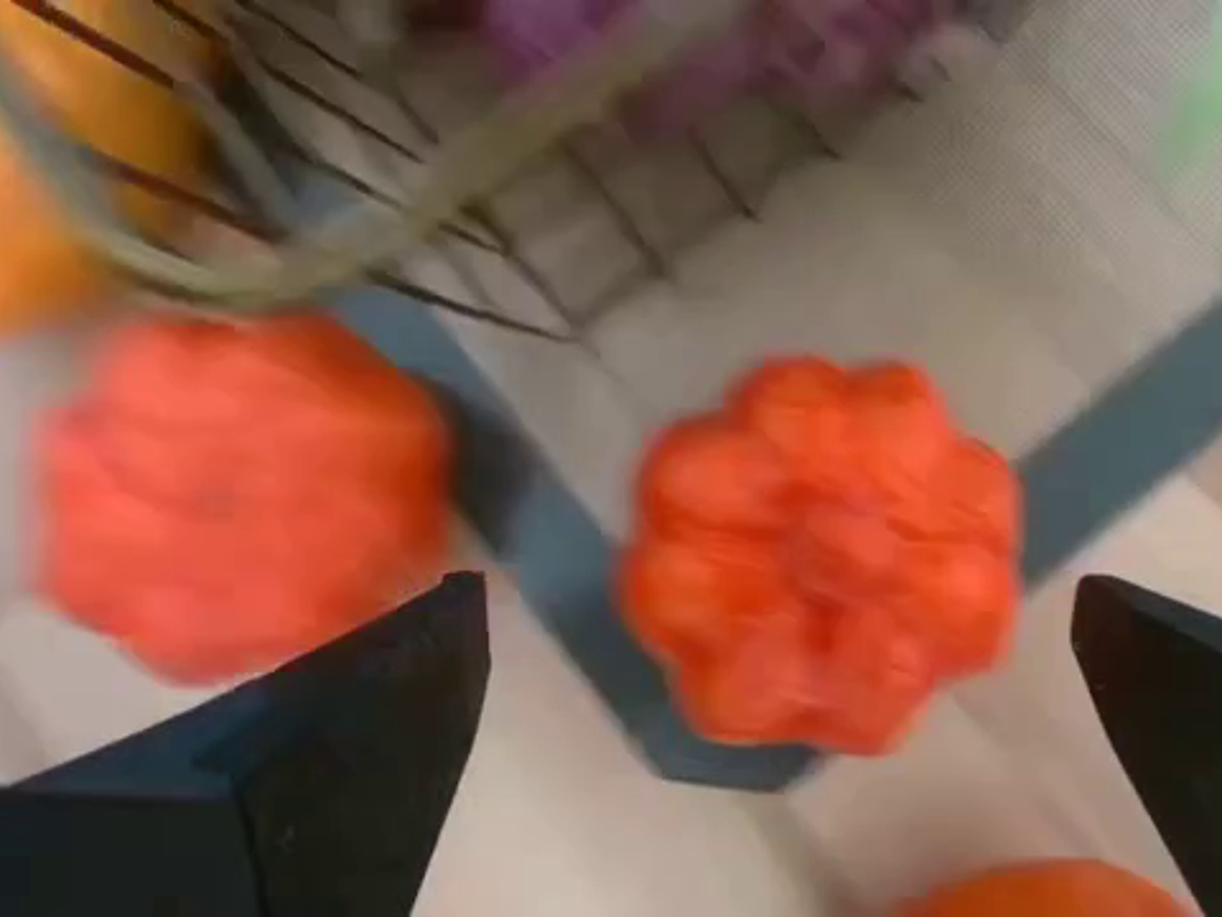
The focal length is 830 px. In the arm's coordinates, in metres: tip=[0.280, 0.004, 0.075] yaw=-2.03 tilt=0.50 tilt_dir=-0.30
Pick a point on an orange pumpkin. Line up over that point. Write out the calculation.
Orange pumpkin: pixel (818, 551)
Where the gripper would land: (792, 600)
Gap right in the image ≈ 0.005 m
Gap up in the image ≈ 0.008 m
Image right, in the arm's axes = (cos(yaw), sin(yaw)) = (cos(-2.03), sin(-2.03)) = (-0.443, -0.896)
Image up, in the arm's axes = (-sin(yaw), cos(yaw)) = (0.896, -0.443)
Move = gap right × image right + gap up × image up = 0.005 × (-0.443, -0.896) + 0.008 × (0.896, -0.443) = (0.005, -0.008) m
Target = tip + move = (0.280, 0.004) + (0.005, -0.008) = (0.285, -0.004) m
Distance to move = √(0.005² + (-0.008)²) = 0.009 m
Already lined up (within 0.02 m)? 0.009 < 0.02, so yes
